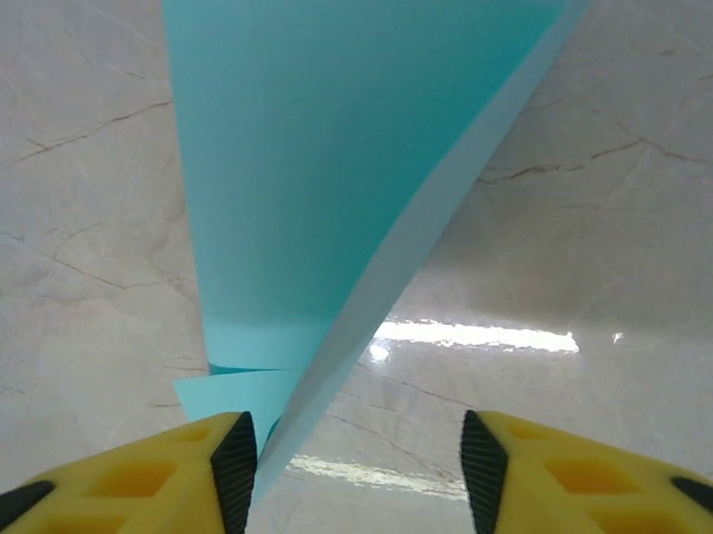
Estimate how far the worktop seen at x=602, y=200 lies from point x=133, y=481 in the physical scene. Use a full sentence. A string stretched from point x=133, y=481 to the worktop seen at x=602, y=200 would measure 11.1 cm.
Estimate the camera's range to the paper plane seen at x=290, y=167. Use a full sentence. The z-distance from the camera to the paper plane seen at x=290, y=167 is 11.7 cm.
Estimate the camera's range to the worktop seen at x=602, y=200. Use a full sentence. Relative to the camera, the worktop seen at x=602, y=200 sits at a depth of 10.1 cm.
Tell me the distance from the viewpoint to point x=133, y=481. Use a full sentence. By my estimate, point x=133, y=481 is 7.1 cm from the camera.
